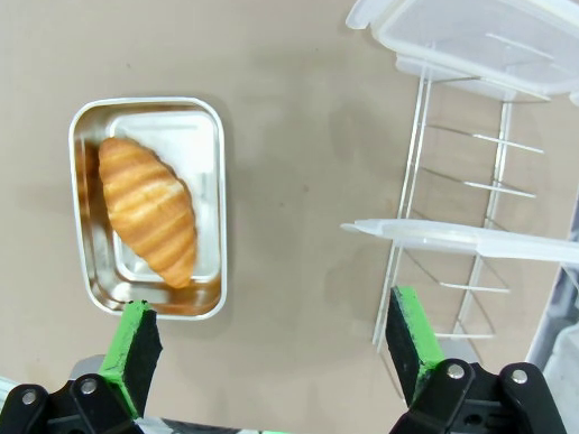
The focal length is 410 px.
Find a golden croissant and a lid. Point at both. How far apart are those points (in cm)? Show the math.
Golden croissant: pixel (148, 203), depth ≈ 32.7 cm
Lid: pixel (462, 18), depth ≈ 22.1 cm
Gap in the image plane ≈ 25.0 cm
Depth gap = 32.7 - 22.1 = 10.6 cm
Distance = √(gap in the image plane² + depth gap²) = √(25.0² + 10.6²) = 27.2 cm
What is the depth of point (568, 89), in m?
0.276
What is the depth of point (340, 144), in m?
0.352
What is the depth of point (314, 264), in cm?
38.1
